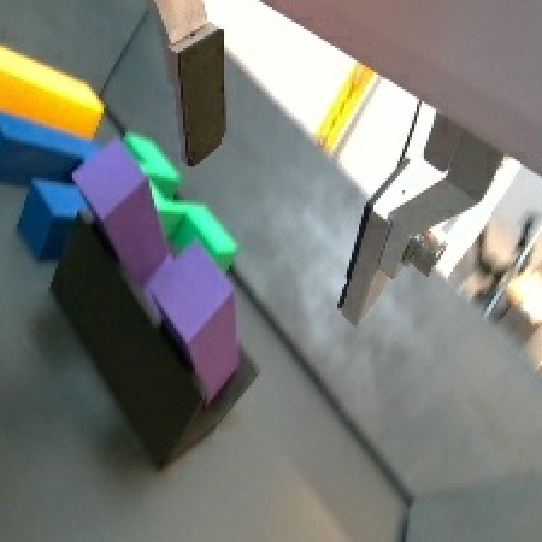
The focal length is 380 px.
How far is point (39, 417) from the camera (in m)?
0.19
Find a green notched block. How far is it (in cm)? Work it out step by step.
Pixel: (201, 222)
Opposite edges: (180, 222), (236, 250)
Apparent span = sqrt((236 - 180)^2 + (250 - 222)^2) = 63 px
True span ≈ 6.5 cm
Depth = focal length * true span / apparent span = 380 * 6.5 / 63 = 39.2 cm
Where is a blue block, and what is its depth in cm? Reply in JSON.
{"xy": [10, 148], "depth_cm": 27.6}
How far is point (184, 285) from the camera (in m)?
0.18
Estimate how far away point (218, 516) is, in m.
0.22
